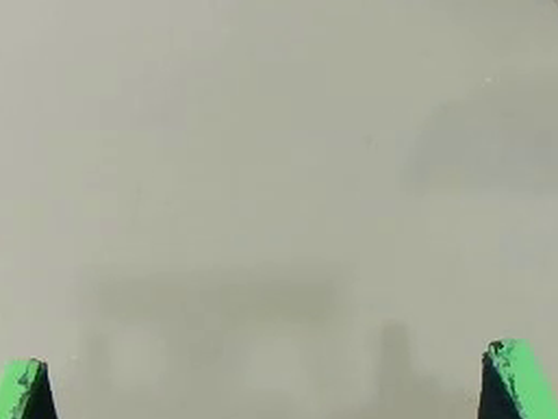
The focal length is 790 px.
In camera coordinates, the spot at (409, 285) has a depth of 10 in.
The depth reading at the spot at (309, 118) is 10 in.
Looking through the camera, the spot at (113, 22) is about 10 in away.
